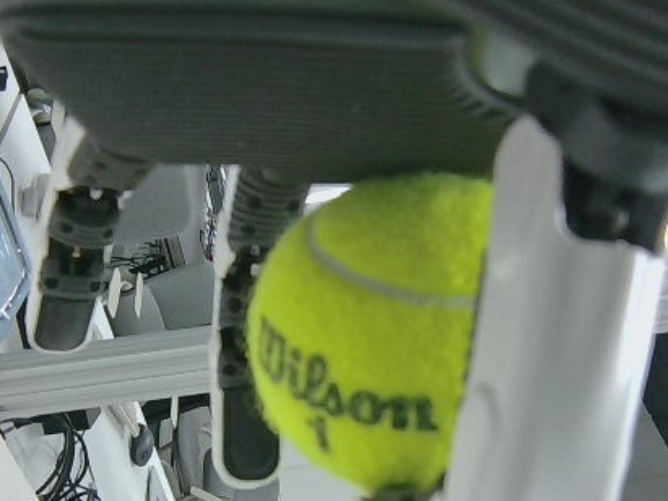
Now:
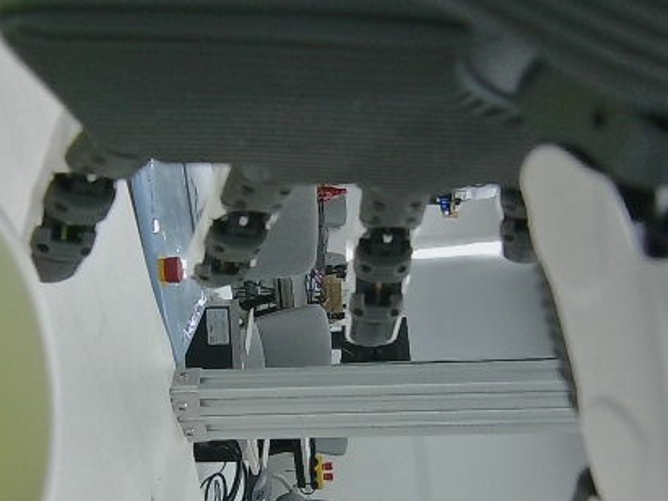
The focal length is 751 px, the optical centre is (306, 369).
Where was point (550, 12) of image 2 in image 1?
on the gripper
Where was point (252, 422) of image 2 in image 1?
[36, 398]
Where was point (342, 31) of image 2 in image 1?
on the gripper
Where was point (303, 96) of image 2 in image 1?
on the gripper
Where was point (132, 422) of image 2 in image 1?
out of view
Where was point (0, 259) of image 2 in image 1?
out of view
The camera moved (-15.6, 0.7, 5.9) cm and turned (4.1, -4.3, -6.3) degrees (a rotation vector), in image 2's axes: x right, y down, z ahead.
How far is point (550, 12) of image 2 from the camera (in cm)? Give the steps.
Match in image 1: it moves with the camera, so can't triangulate
Depth by eye: about 7.0 cm
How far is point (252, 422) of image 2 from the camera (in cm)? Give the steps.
Match in image 1: (36, 398)
Lens distortion: small
Corrected for the turn = (36, 398) rotated by (-4.1, 4.3, 6.3) degrees = (93, 424)
Disparity in x = 93 - 252 = -159 px
Pixels from centre = 93 - 306 = -213 px
Depth = (focal length * move right - pixels from centre * move ahead) / disparity = (751 * (-15.6) - (-213) * 5.9) / (-159) = (-11715.6 - (-1256.7)) / (-159) = -10458.9 / (-159) = 65.8 cm
